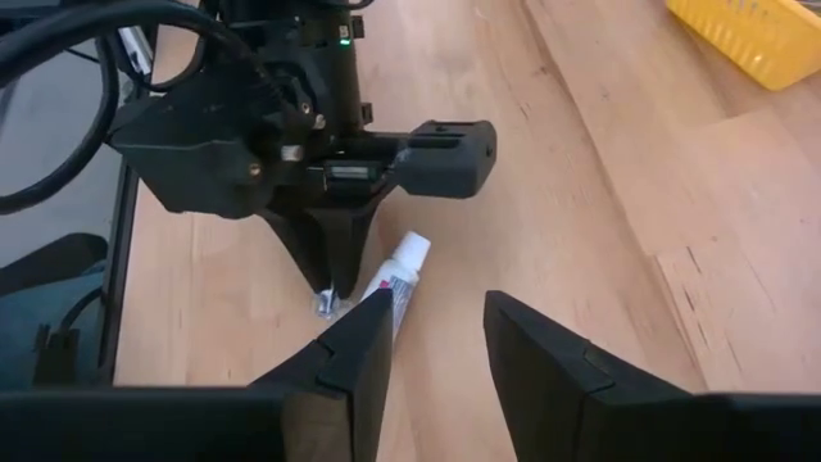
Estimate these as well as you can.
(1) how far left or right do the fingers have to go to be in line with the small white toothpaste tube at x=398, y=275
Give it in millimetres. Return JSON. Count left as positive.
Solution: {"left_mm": 16}
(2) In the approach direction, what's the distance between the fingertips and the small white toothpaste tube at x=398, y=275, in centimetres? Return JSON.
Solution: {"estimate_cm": 11.4}
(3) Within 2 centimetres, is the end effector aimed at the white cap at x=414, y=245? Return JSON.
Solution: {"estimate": false}
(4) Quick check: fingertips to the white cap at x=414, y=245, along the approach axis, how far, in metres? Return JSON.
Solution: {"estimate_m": 0.130}
